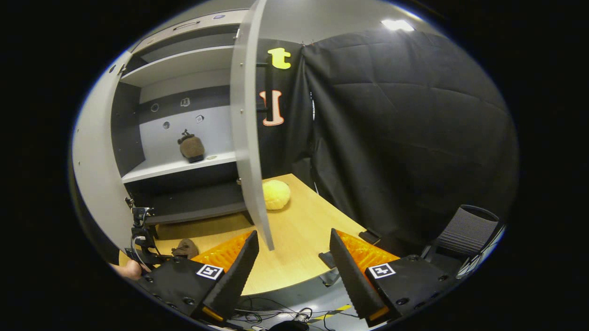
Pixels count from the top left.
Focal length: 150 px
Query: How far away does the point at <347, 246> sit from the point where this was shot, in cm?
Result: Roughly 10.0 centimeters.
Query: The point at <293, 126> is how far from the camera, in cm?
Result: 116.8 centimeters from the camera.
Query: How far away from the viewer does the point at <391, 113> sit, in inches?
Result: 25.6 inches, roughly.
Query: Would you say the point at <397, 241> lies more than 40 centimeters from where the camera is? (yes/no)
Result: yes
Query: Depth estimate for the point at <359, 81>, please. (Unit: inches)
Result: Roughly 28.5 inches.
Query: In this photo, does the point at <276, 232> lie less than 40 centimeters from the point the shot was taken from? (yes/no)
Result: no
